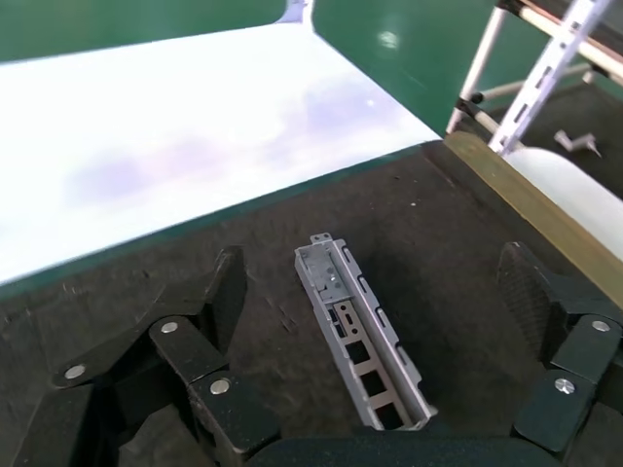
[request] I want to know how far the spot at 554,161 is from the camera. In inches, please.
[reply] 18.3
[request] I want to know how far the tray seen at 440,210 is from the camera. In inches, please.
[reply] 13.3
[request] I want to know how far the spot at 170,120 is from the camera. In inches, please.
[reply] 19.8
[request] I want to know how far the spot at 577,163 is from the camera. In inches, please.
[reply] 43.6
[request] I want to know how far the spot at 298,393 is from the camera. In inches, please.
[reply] 9.3
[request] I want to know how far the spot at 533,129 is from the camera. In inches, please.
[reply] 46.0
